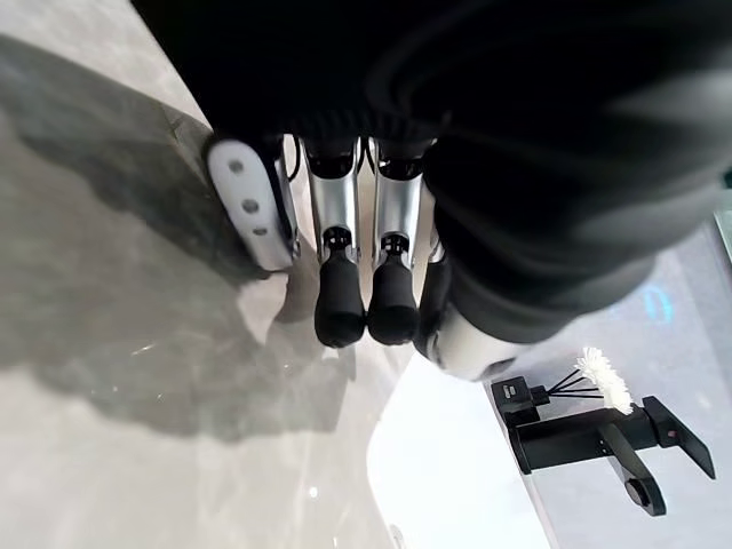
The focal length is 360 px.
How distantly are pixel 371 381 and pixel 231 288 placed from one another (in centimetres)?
9.2

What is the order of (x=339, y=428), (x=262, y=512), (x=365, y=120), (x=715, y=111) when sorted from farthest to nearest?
(x=339, y=428) > (x=262, y=512) > (x=365, y=120) > (x=715, y=111)

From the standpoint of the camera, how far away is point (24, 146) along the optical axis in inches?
3.15

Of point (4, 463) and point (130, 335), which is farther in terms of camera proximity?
point (130, 335)

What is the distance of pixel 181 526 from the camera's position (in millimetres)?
82

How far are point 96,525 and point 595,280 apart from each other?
0.343 ft

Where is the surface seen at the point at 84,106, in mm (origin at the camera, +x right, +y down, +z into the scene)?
(-75, -49, 93)

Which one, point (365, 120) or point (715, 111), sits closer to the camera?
point (715, 111)

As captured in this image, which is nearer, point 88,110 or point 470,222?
point 470,222

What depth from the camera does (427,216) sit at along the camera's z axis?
0.535 ft

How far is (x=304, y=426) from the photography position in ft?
0.410

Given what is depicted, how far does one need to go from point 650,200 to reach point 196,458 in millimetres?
106

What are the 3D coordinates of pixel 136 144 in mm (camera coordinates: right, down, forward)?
(-68, -44, 104)

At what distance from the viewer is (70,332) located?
7.7cm

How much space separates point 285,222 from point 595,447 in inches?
19.70

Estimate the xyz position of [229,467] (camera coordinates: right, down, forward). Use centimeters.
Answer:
(-3.8, 4.5, 9.5)

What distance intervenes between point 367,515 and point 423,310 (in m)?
0.084

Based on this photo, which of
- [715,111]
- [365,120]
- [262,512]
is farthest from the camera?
[262,512]

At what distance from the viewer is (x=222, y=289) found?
0.372 feet

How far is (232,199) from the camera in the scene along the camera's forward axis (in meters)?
0.083

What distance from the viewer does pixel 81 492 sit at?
70 millimetres

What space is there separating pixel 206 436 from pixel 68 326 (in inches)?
1.59

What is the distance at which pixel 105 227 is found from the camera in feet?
0.293
